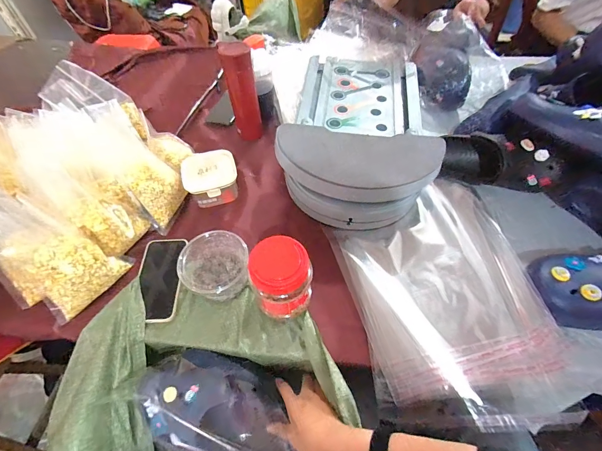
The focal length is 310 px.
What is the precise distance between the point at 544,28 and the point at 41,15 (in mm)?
2132

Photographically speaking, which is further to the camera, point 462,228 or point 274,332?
point 462,228

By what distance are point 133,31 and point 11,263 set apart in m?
1.433

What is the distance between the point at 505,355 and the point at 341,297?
26.8 cm

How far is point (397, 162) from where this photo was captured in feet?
1.866

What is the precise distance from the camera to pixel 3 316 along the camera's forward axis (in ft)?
2.052

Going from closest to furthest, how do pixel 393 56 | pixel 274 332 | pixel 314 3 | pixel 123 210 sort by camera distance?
pixel 274 332
pixel 123 210
pixel 393 56
pixel 314 3

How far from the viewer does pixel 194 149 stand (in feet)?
2.474

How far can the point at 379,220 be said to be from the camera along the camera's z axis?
1.982ft

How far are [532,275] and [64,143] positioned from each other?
83.2cm

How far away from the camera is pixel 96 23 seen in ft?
4.672

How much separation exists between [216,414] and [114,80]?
97.6 cm

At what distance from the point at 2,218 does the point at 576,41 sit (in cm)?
112.2

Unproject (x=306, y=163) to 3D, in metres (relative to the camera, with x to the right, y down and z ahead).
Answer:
(0.011, -0.118, 0.586)

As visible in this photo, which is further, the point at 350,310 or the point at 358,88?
the point at 358,88

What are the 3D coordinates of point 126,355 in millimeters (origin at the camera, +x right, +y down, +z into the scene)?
(-284, 211, 507)

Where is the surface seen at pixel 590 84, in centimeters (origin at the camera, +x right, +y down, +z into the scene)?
(56.6, -27.6, 60.9)

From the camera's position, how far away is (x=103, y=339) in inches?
20.22

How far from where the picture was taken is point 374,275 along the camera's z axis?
55.7cm

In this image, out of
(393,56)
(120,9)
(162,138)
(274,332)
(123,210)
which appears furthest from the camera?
(120,9)

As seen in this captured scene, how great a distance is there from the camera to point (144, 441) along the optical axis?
0.503m

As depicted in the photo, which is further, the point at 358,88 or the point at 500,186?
the point at 358,88

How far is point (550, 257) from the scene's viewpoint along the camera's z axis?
50.9 centimetres
